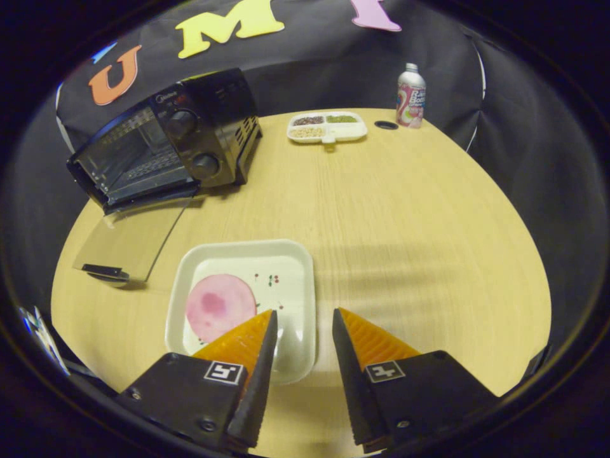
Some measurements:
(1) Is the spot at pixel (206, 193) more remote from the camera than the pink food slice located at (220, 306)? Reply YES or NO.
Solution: YES
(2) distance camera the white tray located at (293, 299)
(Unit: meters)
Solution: Its depth is about 0.168 meters.
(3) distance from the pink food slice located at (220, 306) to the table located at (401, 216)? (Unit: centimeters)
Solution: Around 21.7 centimeters, point to point.
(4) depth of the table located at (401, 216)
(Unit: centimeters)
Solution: Its depth is about 21.2 centimeters.
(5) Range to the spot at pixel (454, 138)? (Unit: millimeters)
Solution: 555 millimeters.
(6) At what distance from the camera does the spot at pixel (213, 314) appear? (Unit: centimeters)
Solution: About 16.0 centimeters from the camera.
